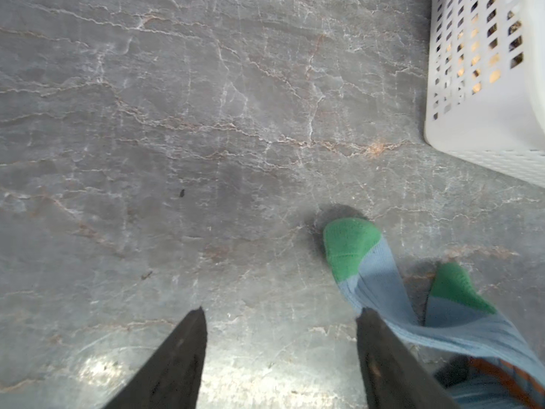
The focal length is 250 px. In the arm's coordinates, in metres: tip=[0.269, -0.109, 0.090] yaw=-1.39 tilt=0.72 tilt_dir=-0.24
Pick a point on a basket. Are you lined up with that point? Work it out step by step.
Basket: pixel (510, 10)
Where the gripper would land if it went straight down: (237, 283)
Gap right in the image ≈ 0.152 m
Gap up in the image ≈ 0.160 m
Image right, in the arm's axes = (cos(yaw), sin(yaw)) = (cos(-1.39), sin(-1.39)) = (0.180, -0.984)
Image up, in the arm's axes = (-sin(yaw), cos(yaw)) = (0.984, 0.180)
Move = gap right × image right + gap up × image up = 0.152 × (0.180, -0.984) + 0.160 × (0.984, 0.180) = (0.185, -0.121) m
Target = tip + move = (0.269, -0.109) + (0.185, -0.121) = (0.454, -0.230) m
Length of the move = √(0.185² + (-0.121)²) = 0.221 m
Lined up (within 0.02 m)? 0.221 ≥ 0.02, so no
